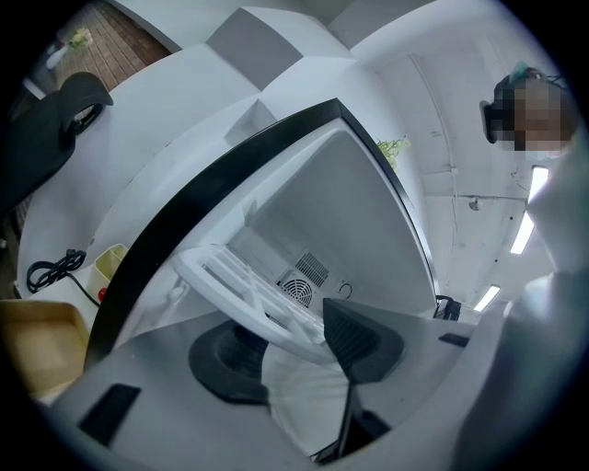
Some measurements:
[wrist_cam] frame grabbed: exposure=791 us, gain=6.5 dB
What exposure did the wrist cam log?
791 us
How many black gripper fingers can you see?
Two fingers
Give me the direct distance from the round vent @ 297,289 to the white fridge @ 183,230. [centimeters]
26.4 centimetres
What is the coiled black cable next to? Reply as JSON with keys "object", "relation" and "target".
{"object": "coiled black cable", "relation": "next to", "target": "yellow-green container"}
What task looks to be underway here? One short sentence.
The gripper is reaching into an open white compartment, seemingly to handle the white rack inside.
